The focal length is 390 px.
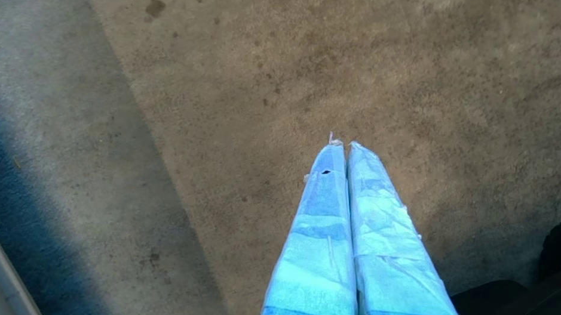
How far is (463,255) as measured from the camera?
50.2 cm

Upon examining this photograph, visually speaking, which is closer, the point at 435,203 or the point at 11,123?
the point at 435,203

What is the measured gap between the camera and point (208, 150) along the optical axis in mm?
507

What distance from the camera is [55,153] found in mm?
529

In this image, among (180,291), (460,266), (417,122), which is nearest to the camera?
(417,122)

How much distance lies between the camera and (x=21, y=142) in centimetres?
53.2

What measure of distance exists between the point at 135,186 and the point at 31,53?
0.203m

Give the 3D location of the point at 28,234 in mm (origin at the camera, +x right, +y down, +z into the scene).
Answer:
(-350, 109, 558)

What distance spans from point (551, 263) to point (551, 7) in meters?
0.314

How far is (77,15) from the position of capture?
49.0 cm

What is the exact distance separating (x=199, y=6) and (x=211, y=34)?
1.33 inches

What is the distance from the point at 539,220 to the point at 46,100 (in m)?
0.656

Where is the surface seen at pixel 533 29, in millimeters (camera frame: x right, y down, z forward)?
(296, -150, 439)

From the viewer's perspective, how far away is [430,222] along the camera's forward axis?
0.498 meters

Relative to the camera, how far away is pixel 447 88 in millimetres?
462

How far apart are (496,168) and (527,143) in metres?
0.048

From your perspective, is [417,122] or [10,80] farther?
[10,80]

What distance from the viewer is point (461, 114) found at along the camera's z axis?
0.466 metres

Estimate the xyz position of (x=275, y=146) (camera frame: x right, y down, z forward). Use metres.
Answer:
(-0.006, -0.014, 0.497)

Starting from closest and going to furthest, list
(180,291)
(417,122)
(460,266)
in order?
1. (417,122)
2. (460,266)
3. (180,291)

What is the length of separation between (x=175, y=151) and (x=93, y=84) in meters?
0.129

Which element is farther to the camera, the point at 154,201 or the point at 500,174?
the point at 154,201

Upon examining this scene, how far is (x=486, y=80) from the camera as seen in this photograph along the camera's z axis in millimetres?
455
